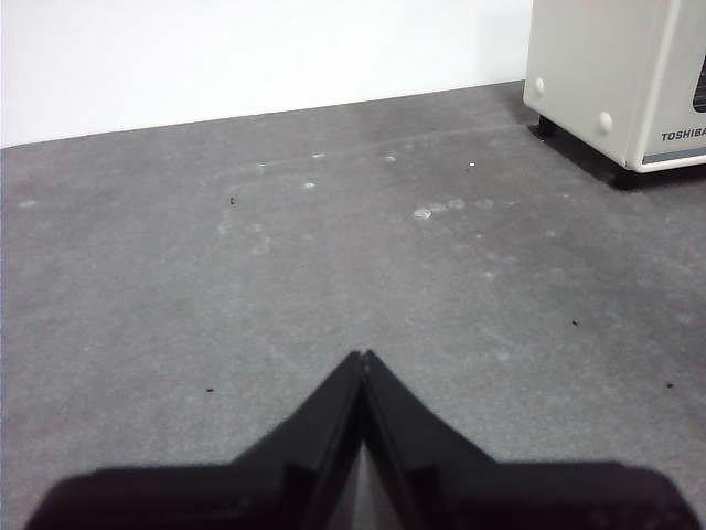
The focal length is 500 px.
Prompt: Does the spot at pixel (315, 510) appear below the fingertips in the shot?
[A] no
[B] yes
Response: B

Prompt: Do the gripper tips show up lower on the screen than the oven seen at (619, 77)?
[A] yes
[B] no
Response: A

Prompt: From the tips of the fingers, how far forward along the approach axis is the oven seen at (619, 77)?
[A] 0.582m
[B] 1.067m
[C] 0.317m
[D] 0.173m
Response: C

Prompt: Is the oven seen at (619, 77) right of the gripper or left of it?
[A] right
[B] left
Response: A

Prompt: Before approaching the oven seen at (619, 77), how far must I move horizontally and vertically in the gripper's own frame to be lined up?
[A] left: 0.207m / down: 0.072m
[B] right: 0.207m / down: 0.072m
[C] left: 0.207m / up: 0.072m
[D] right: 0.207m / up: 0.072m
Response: D

